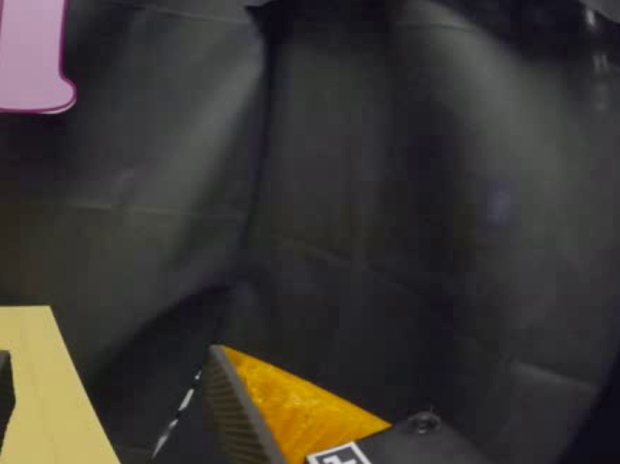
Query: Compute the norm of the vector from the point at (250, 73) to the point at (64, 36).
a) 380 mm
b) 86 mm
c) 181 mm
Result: a)
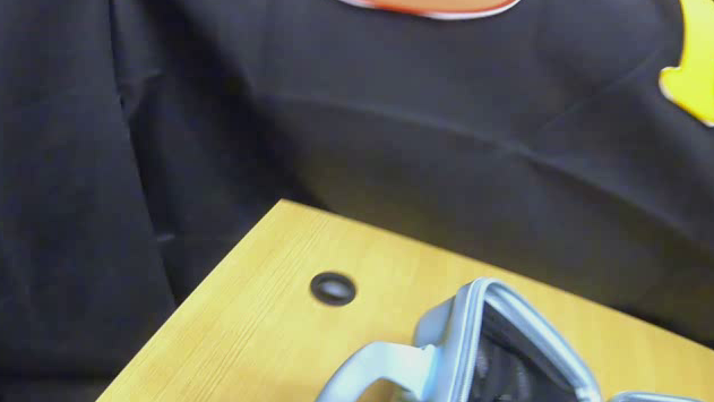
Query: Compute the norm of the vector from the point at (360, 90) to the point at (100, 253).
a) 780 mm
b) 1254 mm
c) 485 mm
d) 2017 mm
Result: c)
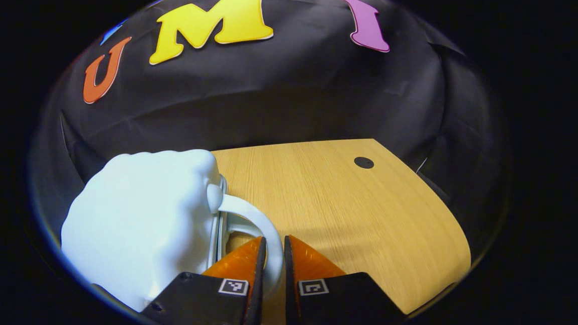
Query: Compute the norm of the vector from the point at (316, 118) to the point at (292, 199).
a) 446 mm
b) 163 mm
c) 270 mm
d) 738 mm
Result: c)
